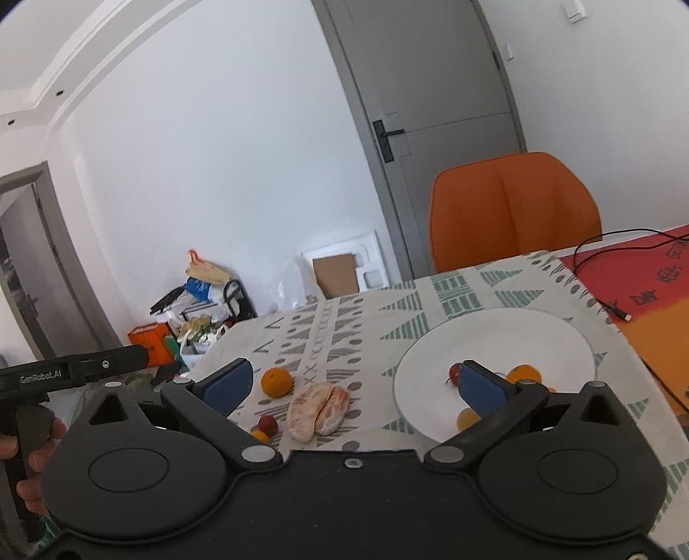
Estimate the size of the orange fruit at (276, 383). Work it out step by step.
Physical span ≈ 4.1 cm
Opposite edges: (269, 368), (283, 396)
Apparent span = √((283 - 269)² + (396 - 368)²) = 31 px
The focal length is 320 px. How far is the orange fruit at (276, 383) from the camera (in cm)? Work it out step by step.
Depth = focal length · physical span / apparent span = 320 · 4.1 / 31 = 42.3 cm
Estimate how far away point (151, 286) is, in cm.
212.6
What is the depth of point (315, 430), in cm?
32.2
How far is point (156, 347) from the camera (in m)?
2.160
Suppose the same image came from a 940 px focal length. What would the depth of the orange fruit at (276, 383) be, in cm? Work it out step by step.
Depth = focal length · physical span / apparent span = 940 · 4.1 / 31 = 124.3 cm
